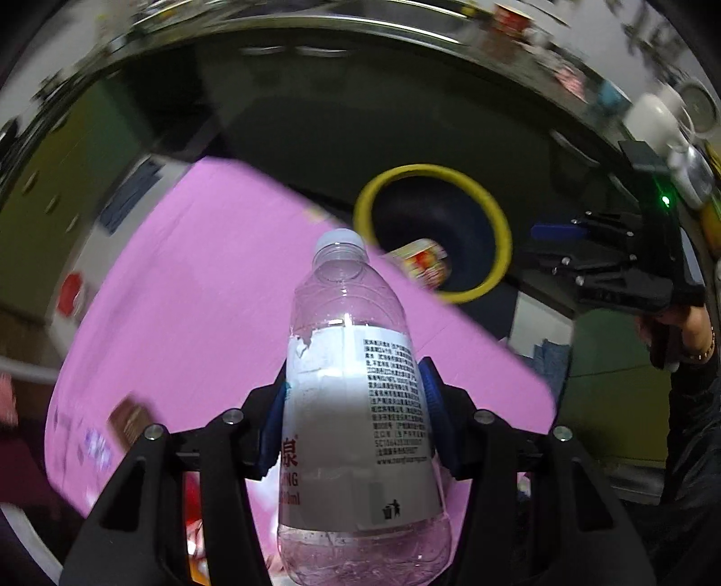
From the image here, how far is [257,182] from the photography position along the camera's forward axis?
326 mm

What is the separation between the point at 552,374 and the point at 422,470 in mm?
1232

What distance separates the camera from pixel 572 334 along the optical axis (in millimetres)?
994

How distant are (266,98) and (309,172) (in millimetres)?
356

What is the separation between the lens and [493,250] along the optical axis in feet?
1.290

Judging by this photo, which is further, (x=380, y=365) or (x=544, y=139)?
(x=544, y=139)

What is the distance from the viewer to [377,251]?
0.311 meters

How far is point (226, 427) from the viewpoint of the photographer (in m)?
0.074

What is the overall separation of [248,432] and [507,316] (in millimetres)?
1154

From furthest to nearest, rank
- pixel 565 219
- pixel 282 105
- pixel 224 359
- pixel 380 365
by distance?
1. pixel 282 105
2. pixel 565 219
3. pixel 224 359
4. pixel 380 365

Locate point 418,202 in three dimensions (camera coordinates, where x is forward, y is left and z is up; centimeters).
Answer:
(45.7, -10.6, 16.2)

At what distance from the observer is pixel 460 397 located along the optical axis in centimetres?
9.4

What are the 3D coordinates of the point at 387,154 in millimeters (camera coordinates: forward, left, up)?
(738, -87, 413)

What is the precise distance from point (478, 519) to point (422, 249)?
1.604ft

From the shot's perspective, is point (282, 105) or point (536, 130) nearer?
point (536, 130)

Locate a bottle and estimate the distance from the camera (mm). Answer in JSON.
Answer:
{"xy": [358, 405], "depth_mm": 83}

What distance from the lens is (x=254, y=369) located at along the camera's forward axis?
26.4cm

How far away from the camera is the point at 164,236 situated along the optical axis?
28.8 centimetres
